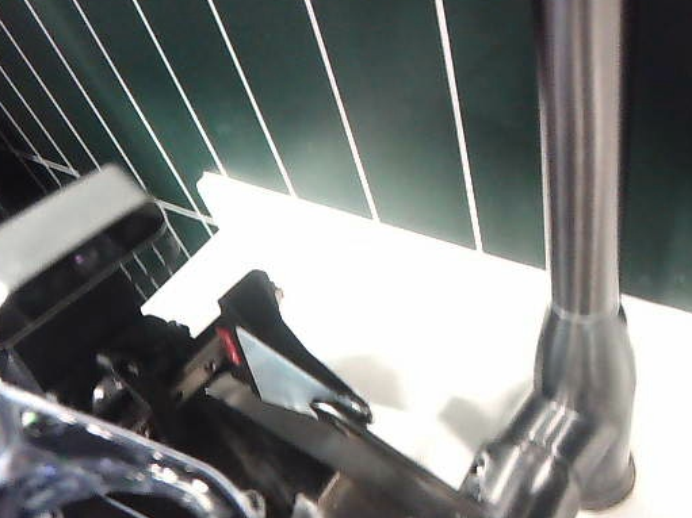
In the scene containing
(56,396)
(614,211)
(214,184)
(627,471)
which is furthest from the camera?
(214,184)

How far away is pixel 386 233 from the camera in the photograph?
40.9 cm

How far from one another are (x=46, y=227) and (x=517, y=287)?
0.252 m

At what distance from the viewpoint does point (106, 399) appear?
0.240 metres

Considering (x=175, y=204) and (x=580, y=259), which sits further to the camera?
(x=175, y=204)

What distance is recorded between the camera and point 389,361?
1.315 feet

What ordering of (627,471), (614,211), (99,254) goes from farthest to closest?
1. (627,471)
2. (99,254)
3. (614,211)

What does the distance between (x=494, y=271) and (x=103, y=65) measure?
35.1cm

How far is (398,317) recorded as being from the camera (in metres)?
0.425

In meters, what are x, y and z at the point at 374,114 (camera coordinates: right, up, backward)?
(0.016, 0.079, -0.341)

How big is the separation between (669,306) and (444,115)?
0.478 ft

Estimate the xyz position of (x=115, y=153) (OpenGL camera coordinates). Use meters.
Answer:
(-0.226, 0.104, -0.607)

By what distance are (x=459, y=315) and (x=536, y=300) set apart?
62 mm

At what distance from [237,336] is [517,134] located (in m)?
0.158

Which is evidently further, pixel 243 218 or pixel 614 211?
pixel 243 218

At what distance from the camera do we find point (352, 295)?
45.0 cm

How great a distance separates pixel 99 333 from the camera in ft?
0.813

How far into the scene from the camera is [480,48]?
271mm

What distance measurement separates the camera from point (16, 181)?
88.9cm

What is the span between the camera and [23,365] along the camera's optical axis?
0.225 meters

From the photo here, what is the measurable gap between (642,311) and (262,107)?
0.836ft

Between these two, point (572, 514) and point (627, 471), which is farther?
point (627, 471)

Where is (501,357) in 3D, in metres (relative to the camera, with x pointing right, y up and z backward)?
(0.095, -0.061, -0.377)
